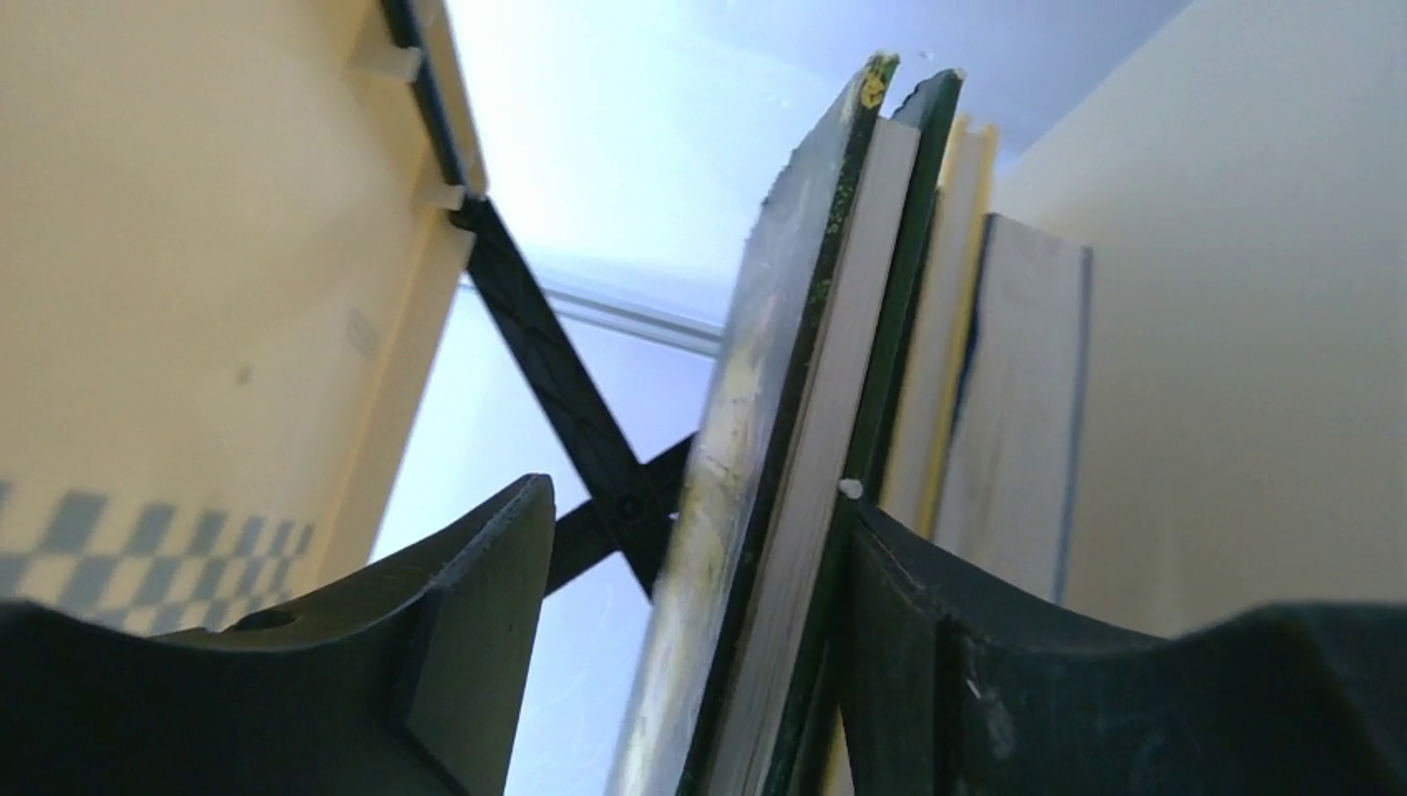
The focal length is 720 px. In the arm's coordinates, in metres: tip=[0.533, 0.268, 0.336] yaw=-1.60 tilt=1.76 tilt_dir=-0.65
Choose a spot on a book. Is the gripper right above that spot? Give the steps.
Book: at (759, 480)
Where the gripper would land: (680, 493)
Gap right in the image ~ 0.016 m
Gap up in the image ~ -0.025 m
Image right, in the arm's axes = (cos(yaw), sin(yaw)) = (cos(-1.60), sin(-1.60)) = (-0.029, -1.000)
Image up, in the arm's axes = (-sin(yaw), cos(yaw)) = (1.000, -0.029)
Move = gap right * image right + gap up * image up = 0.016 * (-0.029, -1.000) + (-0.025) * (1.000, -0.029) = (-0.025, -0.015) m
Target = tip + move = (0.533, 0.268) + (-0.025, -0.015) = (0.508, 0.253) m
Length of the move = sqrt((-0.025)**2 + (-0.015)**2) = 0.029 m
Lined up (within 0.02 m)? 0.029 >= 0.02, so no
